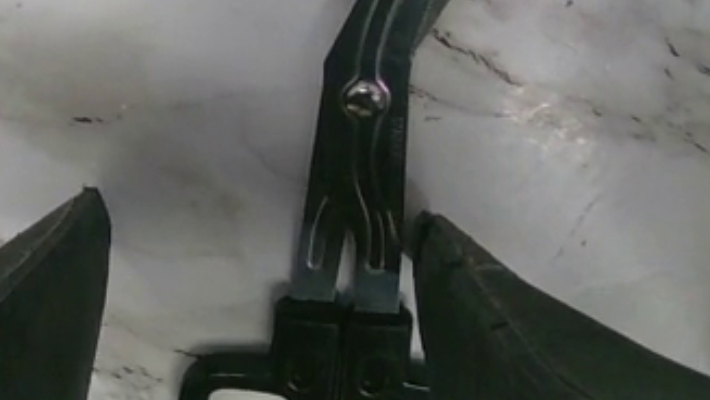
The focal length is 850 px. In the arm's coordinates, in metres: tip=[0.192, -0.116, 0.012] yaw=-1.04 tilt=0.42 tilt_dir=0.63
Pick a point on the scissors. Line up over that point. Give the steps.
Scissors: at (337, 357)
Spot straight below the gripper: (253, 223)
Gap right in the image ≈ 0.016 m
Gap up in the image ≈ -0.028 m
Image right, in the arm's axes = (cos(yaw), sin(yaw)) = (cos(-1.04), sin(-1.04)) = (0.506, -0.862)
Image up, in the arm's axes = (-sin(yaw), cos(yaw)) = (0.862, 0.506)
Move = gap right × image right + gap up × image up = 0.016 × (0.506, -0.862) + (-0.028) × (0.862, 0.506) = (-0.016, -0.028) m
Target = tip + move = (0.192, -0.116) + (-0.016, -0.028) = (0.176, -0.144) m
Distance to move = √((-0.016)² + (-0.028)²) = 0.032 m
Lined up already (within 0.02 m)? 0.032 ≥ 0.02, so no
